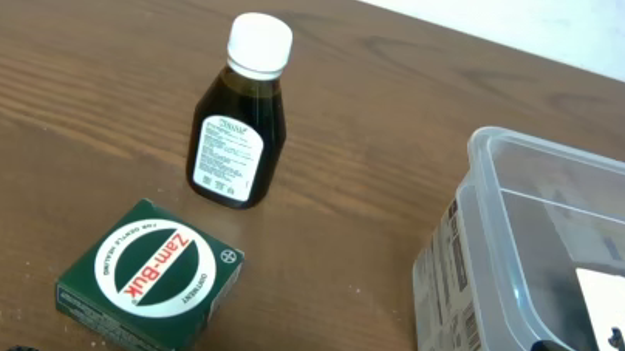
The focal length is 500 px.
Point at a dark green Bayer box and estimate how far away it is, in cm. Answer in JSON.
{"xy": [143, 289], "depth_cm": 22.9}
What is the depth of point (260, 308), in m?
0.265
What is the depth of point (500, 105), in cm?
48.1
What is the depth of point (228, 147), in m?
0.274
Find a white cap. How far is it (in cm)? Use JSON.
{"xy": [260, 39], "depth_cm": 24.1}
